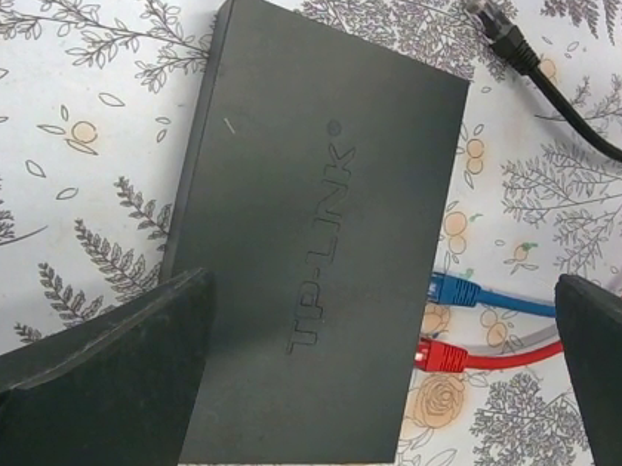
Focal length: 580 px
Question: What's the horizontal offset of the red plug @ (436, 355) from the tool tip in this view in millimeters? Just the number. Positive means right.
Answer: 21

Question: What's the remaining forward stroke to the red plug @ (436, 355) in millimeters? Just the number.
Answer: 32

